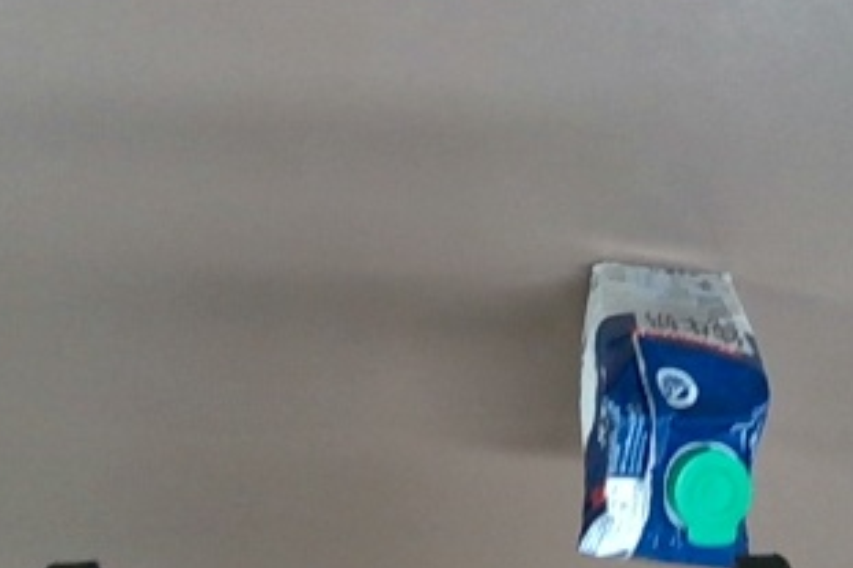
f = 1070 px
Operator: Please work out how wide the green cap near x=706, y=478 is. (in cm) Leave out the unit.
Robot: 3.0
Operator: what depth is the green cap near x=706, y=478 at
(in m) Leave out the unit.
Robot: 0.399
